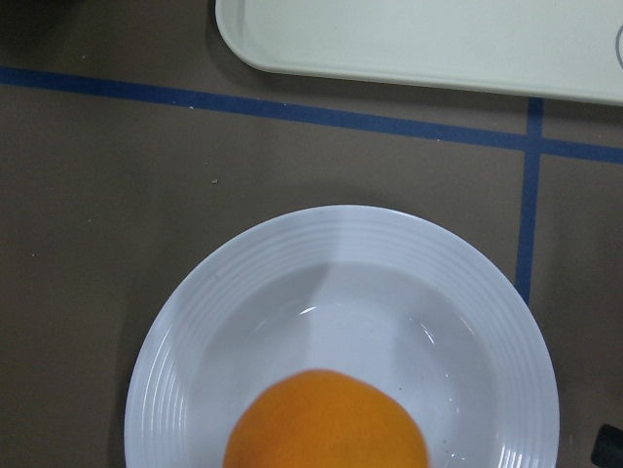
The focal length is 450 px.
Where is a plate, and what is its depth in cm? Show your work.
Location: (368, 292)
Edge pixels: (146, 336), (541, 336)
Apparent size = 541 - 146 = 395 px
Physical size ≈ 20.6 cm
Depth = focal length × physical size / apparent size = 450 × 20.6 / 395 = 23.5 cm
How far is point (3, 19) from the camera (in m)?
0.263
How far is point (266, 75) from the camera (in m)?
0.273
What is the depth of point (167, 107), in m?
0.268
